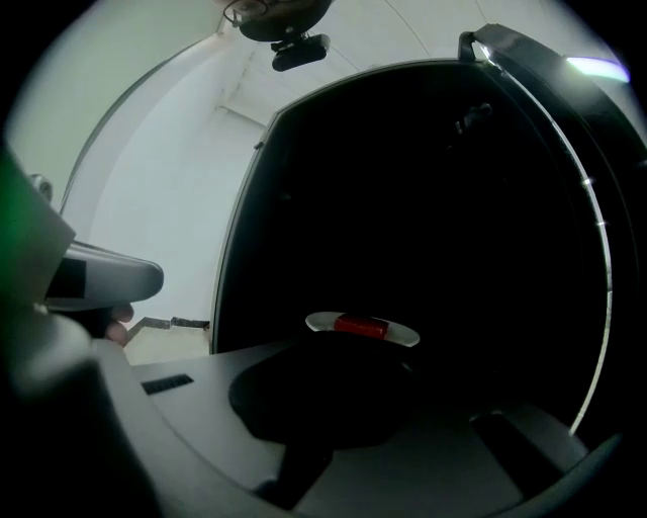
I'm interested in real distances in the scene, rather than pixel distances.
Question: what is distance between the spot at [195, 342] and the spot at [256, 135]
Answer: A straight line from the spot at [195, 342] to the spot at [256, 135] would be 2494 mm long.

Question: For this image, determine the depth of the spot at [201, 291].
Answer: The camera depth at the spot at [201, 291] is 1295 mm.

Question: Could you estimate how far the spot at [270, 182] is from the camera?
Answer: The depth of the spot at [270, 182] is 201 mm.

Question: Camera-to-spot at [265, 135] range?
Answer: The camera sees the spot at [265, 135] at a depth of 189 mm.

